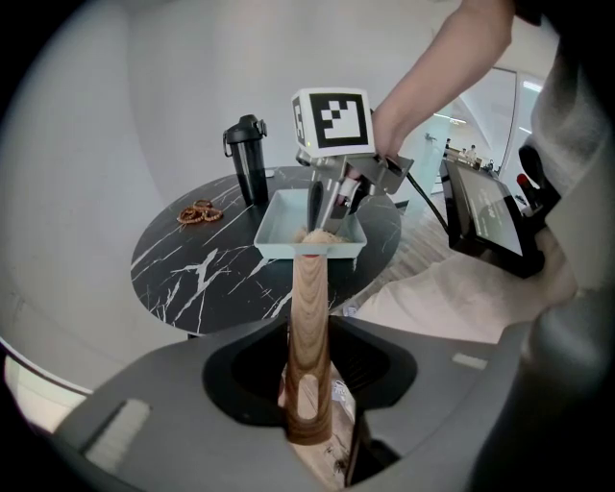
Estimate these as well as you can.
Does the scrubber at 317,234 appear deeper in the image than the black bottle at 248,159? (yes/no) No
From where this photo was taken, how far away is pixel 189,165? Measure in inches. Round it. 26
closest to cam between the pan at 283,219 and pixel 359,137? pixel 359,137
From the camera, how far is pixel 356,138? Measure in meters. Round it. 0.11
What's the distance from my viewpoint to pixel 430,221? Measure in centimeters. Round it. 144
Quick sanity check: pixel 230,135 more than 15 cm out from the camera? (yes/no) Yes
